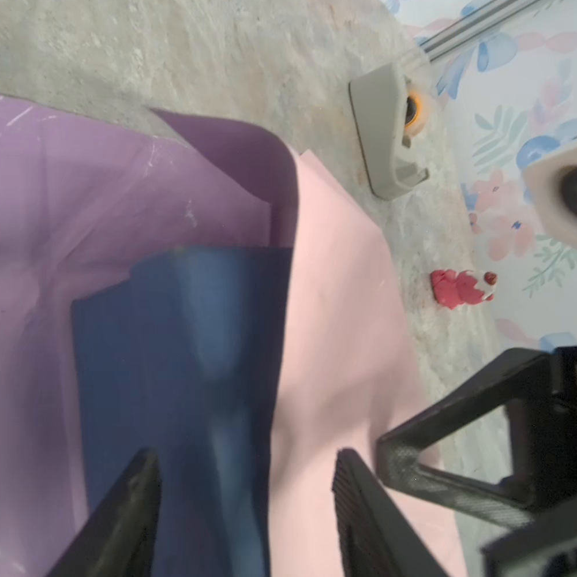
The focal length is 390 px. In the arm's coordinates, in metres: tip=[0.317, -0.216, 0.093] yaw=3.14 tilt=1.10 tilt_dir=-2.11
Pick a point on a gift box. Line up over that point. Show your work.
Gift box: at (173, 370)
Going straight down, the gripper lands at: (245, 462)
Error right in the picture ≈ -0.016 m
Error up in the picture ≈ 0.020 m
Picture right, in the arm's axes = (cos(yaw), sin(yaw)) = (cos(3.14), sin(3.14)) = (-1.000, 0.002)
Picture up, in the arm's axes = (-sin(yaw), cos(yaw)) = (-0.002, -1.000)
Move = error right · picture right + error up · picture up = -0.016 · (-1.000, 0.002) + 0.020 · (-0.002, -1.000) = (0.016, -0.020) m
Target = tip + move = (0.317, -0.216) + (0.016, -0.020) = (0.333, -0.236) m
Length of the move = √(0.016² + (-0.020)²) = 0.026 m
Already lined up (within 0.02 m)? 0.026 ≥ 0.02, so no
